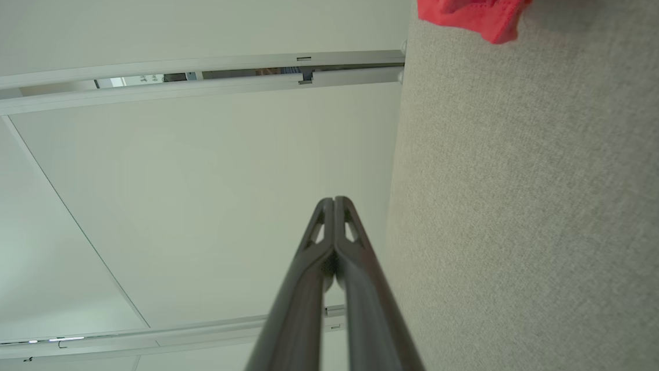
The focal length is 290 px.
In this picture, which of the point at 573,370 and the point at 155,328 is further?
the point at 155,328

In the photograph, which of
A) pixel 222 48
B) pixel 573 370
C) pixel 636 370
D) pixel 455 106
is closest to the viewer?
pixel 636 370

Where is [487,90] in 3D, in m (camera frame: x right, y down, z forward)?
(0.118, -0.071, 0.214)

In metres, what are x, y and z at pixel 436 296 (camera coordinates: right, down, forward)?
(0.117, 0.122, 0.317)

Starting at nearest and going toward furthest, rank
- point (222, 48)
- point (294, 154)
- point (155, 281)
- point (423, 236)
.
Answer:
point (423, 236) < point (222, 48) < point (294, 154) < point (155, 281)

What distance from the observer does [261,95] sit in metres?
0.740

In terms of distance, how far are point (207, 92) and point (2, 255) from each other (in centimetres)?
89.2

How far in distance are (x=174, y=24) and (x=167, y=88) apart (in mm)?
145

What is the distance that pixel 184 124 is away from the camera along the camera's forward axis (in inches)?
29.17

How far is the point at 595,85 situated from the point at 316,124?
698 mm

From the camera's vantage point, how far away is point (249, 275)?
1108mm

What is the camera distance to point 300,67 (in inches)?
28.07

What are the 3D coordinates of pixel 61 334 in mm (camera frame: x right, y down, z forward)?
(-1098, 610, 1113)

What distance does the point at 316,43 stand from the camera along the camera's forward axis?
68.1 centimetres

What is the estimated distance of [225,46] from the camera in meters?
0.664

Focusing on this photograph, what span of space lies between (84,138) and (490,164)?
91.5 cm

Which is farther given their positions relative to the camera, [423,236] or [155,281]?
[155,281]

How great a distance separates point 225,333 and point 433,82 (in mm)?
1255

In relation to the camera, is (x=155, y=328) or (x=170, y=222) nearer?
(x=170, y=222)

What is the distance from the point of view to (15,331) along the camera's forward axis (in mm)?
1063

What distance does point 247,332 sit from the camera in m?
1.184

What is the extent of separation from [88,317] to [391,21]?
57.87 inches

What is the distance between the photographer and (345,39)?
0.683 m
